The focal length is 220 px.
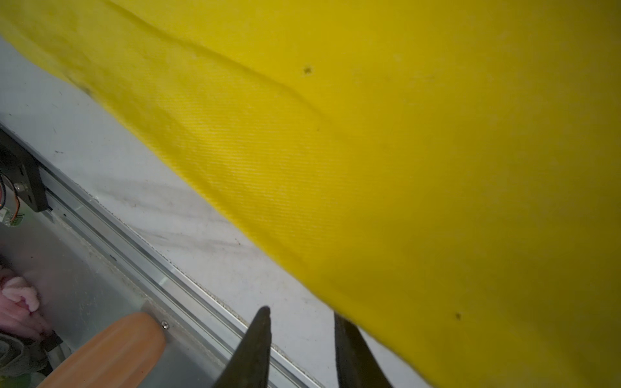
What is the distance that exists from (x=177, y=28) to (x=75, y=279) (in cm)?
36.2

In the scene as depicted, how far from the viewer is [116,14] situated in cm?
10.8

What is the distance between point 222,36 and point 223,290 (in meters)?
0.147

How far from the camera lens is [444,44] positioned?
6.3 centimetres

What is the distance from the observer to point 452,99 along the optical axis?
6.7 cm

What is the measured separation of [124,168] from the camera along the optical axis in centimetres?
15.8

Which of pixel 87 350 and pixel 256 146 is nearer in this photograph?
pixel 256 146

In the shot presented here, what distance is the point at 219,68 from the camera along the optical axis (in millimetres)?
91

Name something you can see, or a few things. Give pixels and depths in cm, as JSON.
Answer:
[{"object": "metal rail", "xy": [141, 242], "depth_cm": 18.6}]

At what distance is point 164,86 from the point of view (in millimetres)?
107

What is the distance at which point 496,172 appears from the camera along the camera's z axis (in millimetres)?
68

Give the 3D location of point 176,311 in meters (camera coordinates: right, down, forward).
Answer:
(-0.116, 0.104, 0.200)

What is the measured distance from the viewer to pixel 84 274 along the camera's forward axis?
270 millimetres

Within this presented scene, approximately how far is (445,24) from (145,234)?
219mm

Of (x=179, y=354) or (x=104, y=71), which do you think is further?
(x=179, y=354)

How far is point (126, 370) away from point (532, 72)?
299 mm

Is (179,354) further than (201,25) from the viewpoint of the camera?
Yes

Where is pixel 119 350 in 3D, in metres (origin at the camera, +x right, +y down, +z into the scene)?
(-0.157, 0.128, 0.186)
